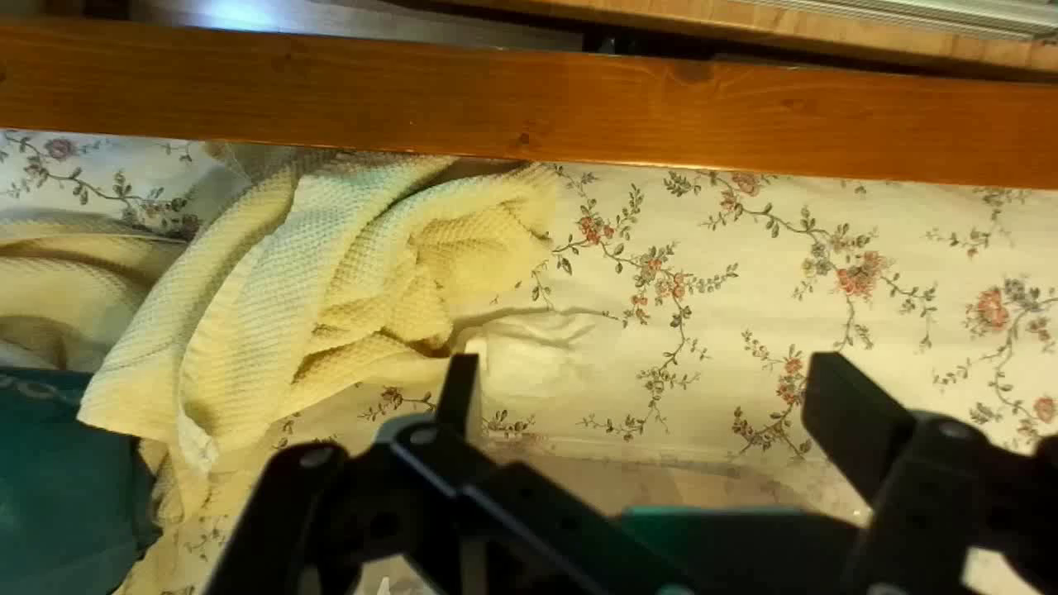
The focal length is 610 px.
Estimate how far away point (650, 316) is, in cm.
51.6
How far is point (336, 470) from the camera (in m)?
0.105
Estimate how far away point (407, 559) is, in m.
0.116
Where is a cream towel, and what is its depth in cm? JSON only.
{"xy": [295, 311], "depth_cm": 39.3}
